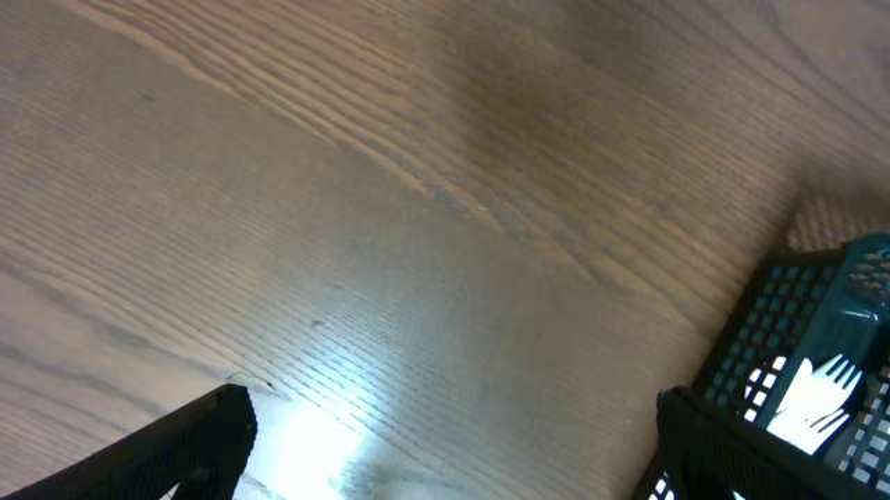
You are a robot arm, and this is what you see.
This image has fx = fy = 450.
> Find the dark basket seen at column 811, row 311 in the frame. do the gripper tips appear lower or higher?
lower
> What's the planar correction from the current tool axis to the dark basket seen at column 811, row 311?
right 8.4 inches; down 3.0 inches
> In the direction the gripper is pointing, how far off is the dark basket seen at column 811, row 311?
5.9 inches
